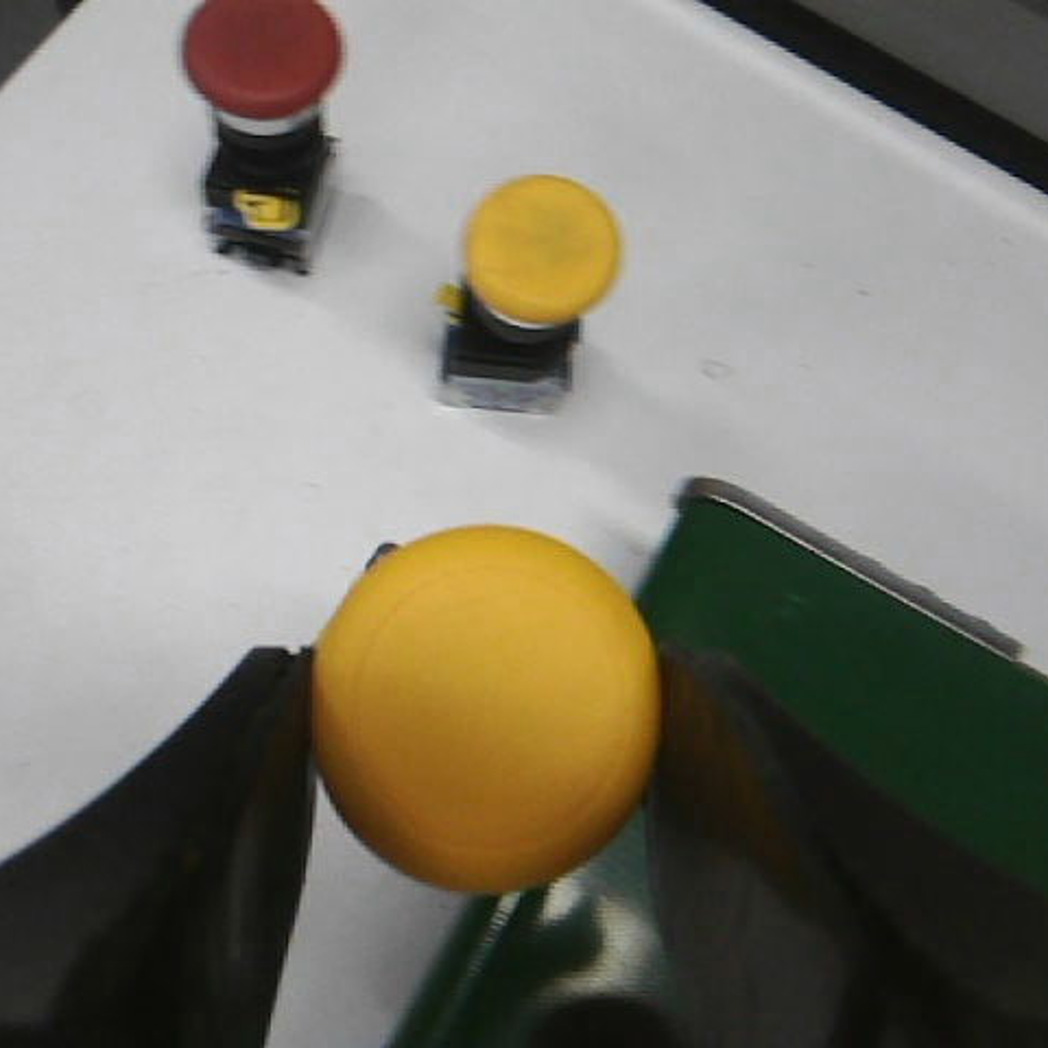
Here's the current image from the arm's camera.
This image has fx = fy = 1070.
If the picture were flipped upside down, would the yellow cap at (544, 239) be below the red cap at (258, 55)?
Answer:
no
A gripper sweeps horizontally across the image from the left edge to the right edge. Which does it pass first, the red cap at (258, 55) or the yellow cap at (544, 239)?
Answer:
the red cap
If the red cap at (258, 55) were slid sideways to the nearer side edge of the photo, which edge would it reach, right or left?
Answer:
left
